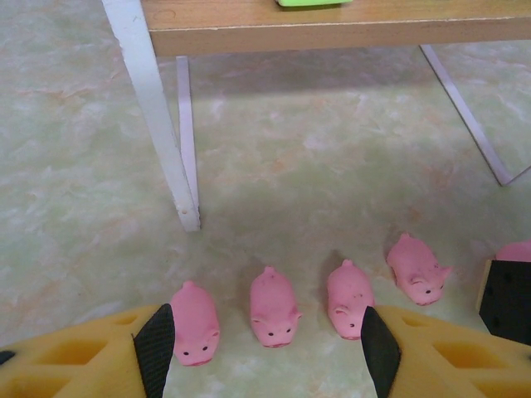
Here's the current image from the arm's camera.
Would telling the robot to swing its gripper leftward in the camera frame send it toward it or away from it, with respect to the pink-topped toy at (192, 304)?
toward it
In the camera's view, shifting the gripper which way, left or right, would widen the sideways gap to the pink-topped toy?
right
